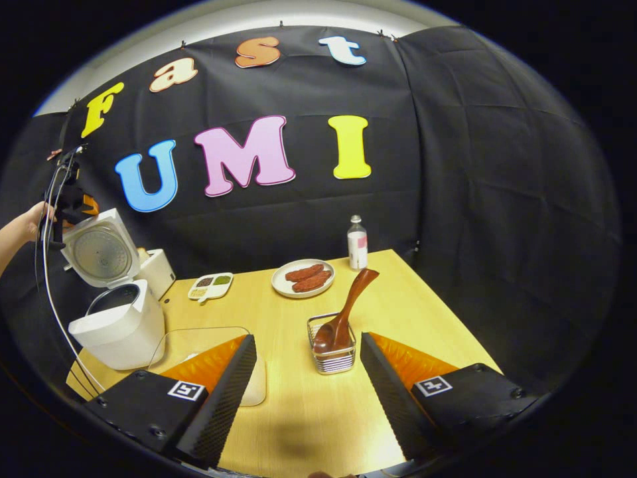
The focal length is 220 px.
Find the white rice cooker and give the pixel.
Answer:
[122,328]

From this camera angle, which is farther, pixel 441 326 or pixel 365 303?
pixel 365 303

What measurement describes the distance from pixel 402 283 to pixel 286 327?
1.156 feet

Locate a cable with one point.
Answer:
(49, 292)

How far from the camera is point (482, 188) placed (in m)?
0.606

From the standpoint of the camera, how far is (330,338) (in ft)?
1.058

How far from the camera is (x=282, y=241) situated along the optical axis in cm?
85.8

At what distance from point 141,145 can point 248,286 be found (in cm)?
80.0

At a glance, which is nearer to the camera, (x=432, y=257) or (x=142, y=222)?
(x=142, y=222)

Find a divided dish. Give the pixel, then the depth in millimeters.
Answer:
(210,285), 664 millimeters

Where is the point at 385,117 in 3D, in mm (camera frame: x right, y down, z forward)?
(302, -603, 755)

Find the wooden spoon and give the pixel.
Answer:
[348,309]

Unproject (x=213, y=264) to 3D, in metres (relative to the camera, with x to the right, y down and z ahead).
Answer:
(-0.449, 0.124, 0.834)

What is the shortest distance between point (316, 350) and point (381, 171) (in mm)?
802

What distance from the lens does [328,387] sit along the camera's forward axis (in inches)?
11.44

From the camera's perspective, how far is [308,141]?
73.9 cm

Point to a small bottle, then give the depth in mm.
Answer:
(356,242), 641 mm

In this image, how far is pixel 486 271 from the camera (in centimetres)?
64.3

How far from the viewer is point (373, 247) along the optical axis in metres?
0.958

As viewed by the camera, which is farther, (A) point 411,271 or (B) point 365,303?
(A) point 411,271

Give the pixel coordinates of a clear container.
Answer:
(198,342)

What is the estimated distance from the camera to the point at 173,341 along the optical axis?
37.8cm

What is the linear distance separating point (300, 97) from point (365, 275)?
2.567 ft
